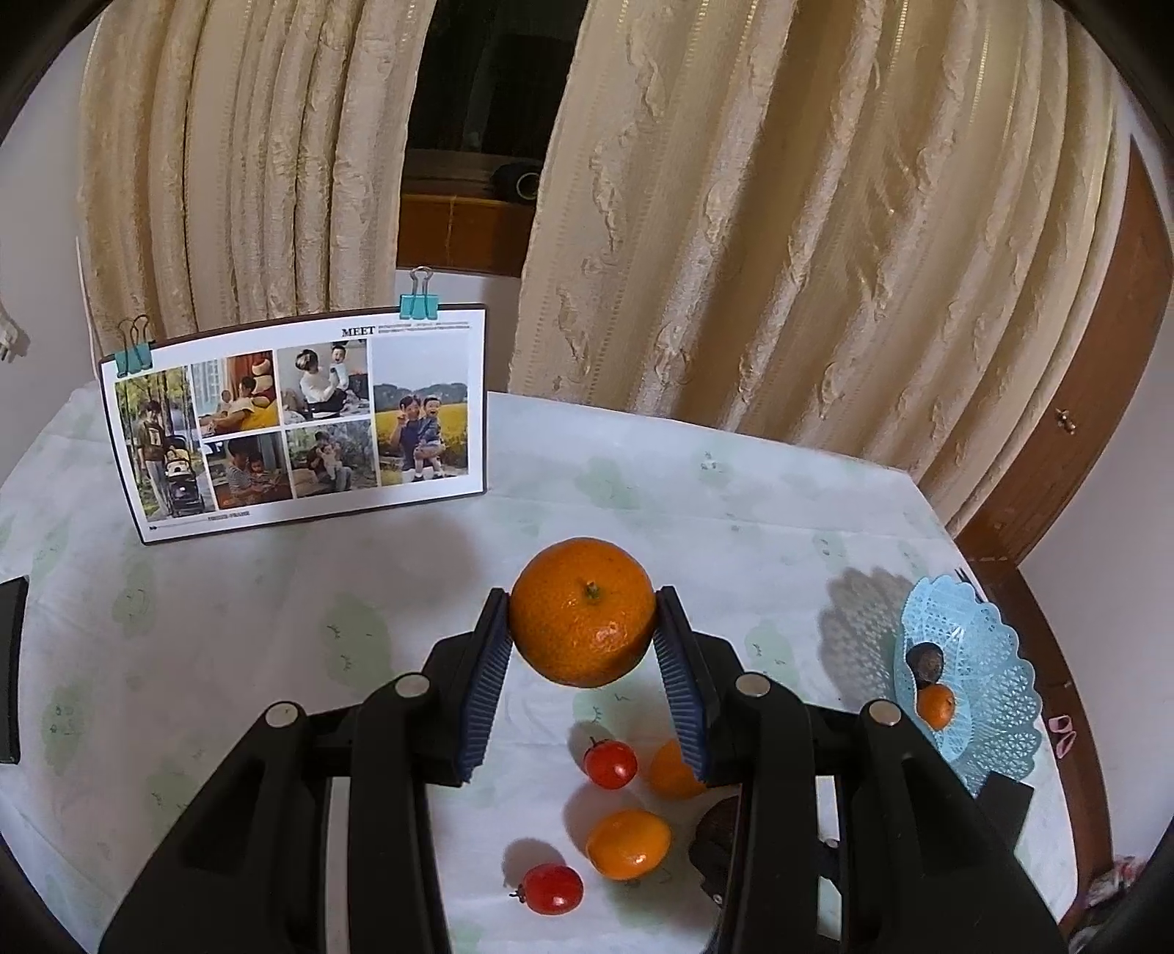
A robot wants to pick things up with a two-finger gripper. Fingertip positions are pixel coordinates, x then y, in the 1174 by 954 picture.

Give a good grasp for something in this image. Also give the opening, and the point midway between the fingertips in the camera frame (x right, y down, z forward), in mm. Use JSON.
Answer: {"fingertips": [[605, 732], [608, 804]], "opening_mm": 42, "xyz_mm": [13, 151, 208]}

